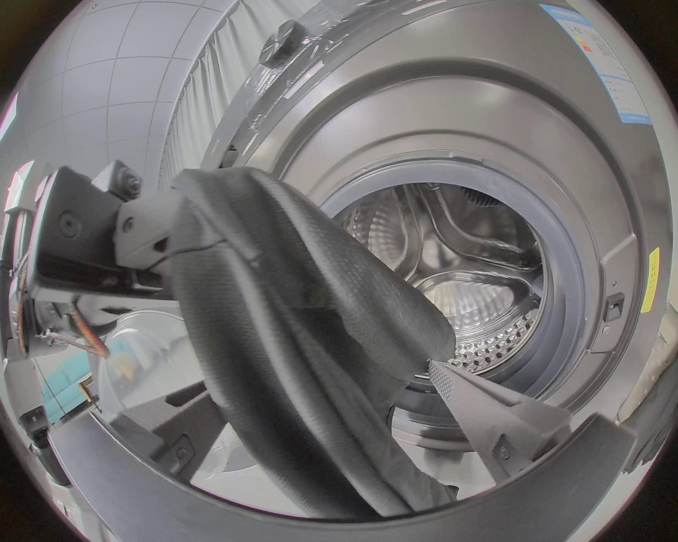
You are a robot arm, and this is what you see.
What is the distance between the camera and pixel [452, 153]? The camera is 100 millimetres from pixel [452, 153].
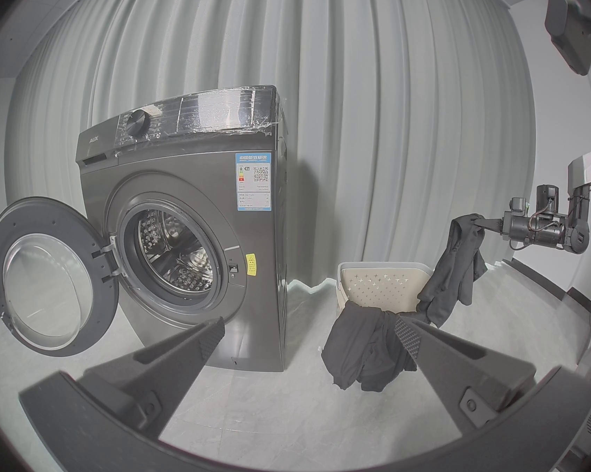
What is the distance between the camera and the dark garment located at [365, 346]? The camera is 447 millimetres from the dark garment located at [365, 346].
